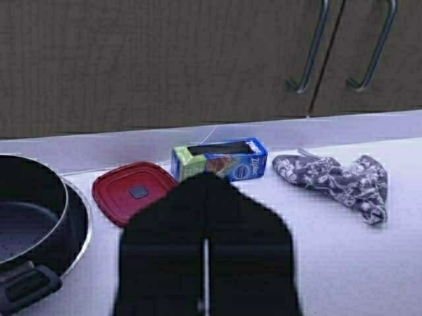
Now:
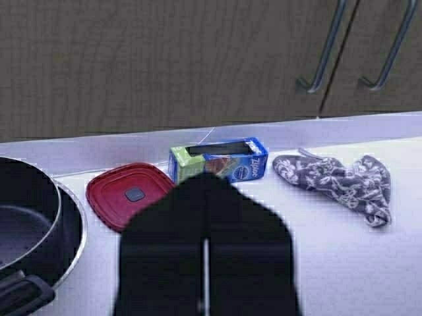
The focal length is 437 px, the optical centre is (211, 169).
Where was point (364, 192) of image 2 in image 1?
[361, 190]
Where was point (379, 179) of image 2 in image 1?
[376, 178]
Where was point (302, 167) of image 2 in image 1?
[301, 166]
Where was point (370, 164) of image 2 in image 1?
[368, 163]
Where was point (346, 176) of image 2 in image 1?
[343, 175]
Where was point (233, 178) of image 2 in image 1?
[233, 177]
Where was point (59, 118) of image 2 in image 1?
[66, 117]
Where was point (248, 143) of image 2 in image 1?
[248, 143]
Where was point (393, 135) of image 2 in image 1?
[391, 136]
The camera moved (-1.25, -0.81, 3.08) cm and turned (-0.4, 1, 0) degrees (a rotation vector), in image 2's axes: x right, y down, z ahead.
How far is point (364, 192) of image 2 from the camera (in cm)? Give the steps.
Same point in image 1: (361, 190)
Lens distortion: small
Without the rotation = (361, 190) rotated by (0.4, -1, 0) degrees = (352, 187)
Parallax in x = 352 − 364 = -12 px
Pixels from centre = 352 − 211 = 141 px
Depth = (focal length × move right − pixels from centre × move ahead) ÷ parallax = (437 × (-1.25) − 141 × 3.08) ÷ (-12) = (-546.25 − 434.28) ÷ (-12) = -980.53 ÷ (-12) = 81.7 cm
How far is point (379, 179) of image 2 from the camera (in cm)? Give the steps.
Same point in image 1: (376, 178)
Lens distortion: small
Without the rotation = (376, 178) rotated by (0.4, -1, 0) degrees = (367, 175)
Parallax in x = 367 − 379 = -12 px
Pixels from centre = 367 − 211 = 156 px
Depth = (focal length × move right − pixels from centre × move ahead) ÷ parallax = (437 × (-1.25) − 156 × 3.08) ÷ (-12) = (-546.25 − 480.48) ÷ (-12) = -1026.73 ÷ (-12) = 85.6 cm
